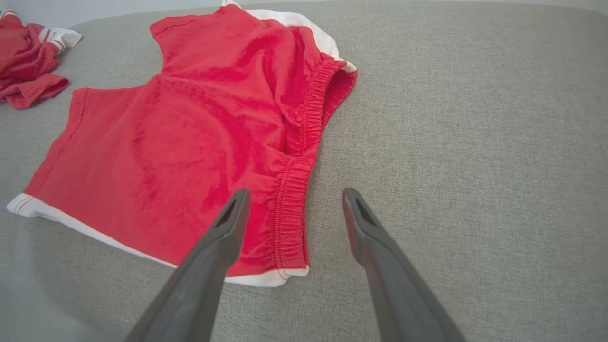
Operator: Which one is more distant from the lens: the spot at <517, 17> or the spot at <523, 236>?
Robot: The spot at <517, 17>
Operator: Quick one: depth of the spot at <371, 147>? I need it in cm. No need to be exact.
Robot: 19 centimetres
Operator: Estimate how far from the lens the spot at <364, 290> is. I need it in cm. No need to be exact.
Robot: 15 centimetres
